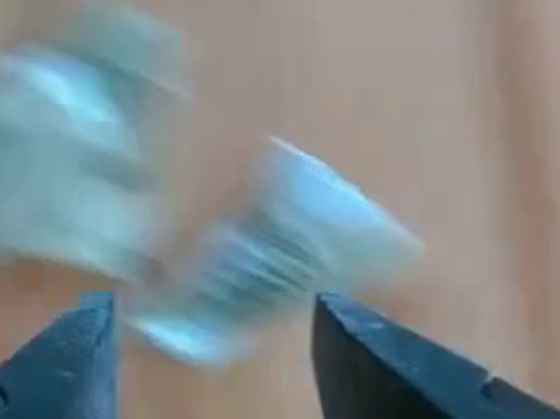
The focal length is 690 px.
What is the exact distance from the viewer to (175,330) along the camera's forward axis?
16.4 cm

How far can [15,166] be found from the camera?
0.483 feet

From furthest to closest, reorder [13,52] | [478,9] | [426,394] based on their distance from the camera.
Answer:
[478,9], [13,52], [426,394]

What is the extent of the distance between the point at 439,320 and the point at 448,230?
23 millimetres

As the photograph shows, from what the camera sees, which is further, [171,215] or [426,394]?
[171,215]

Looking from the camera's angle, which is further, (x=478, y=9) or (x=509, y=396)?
(x=478, y=9)

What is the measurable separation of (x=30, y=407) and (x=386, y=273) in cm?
12.2

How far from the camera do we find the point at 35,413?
65 millimetres

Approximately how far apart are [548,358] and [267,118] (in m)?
0.095

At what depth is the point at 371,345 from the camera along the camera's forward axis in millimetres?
88

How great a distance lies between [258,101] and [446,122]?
1.80 inches

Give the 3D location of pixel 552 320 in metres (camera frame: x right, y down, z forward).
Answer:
(0.067, 0.028, 0.189)

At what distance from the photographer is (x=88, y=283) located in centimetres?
16.0

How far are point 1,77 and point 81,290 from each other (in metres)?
0.053

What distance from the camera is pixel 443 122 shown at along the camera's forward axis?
0.572 feet

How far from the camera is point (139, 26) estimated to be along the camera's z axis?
0.154m

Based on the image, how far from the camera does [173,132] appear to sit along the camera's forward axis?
160 millimetres

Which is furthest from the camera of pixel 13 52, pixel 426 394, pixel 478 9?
pixel 478 9

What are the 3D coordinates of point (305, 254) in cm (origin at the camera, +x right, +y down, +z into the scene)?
(0.5, 1.1, 16.8)

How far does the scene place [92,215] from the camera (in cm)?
15.4

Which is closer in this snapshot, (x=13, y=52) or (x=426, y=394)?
(x=426, y=394)

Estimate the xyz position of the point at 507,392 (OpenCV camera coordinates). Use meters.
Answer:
(0.023, 0.019, 0.078)
